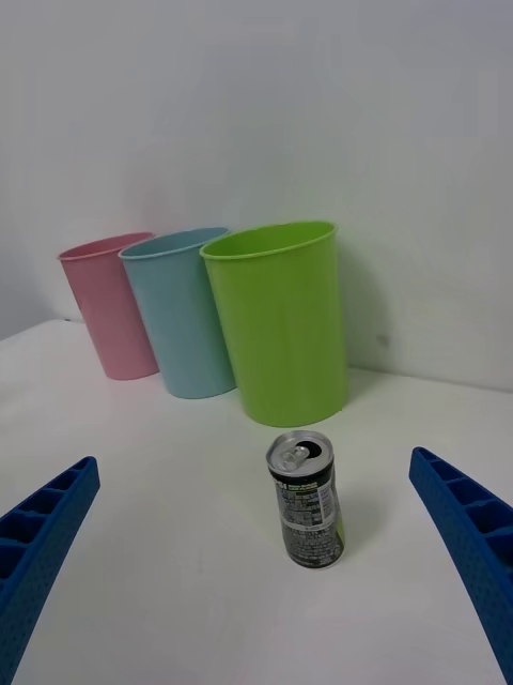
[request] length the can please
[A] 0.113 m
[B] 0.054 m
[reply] A
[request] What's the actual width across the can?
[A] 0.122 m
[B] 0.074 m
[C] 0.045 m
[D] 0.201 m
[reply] C
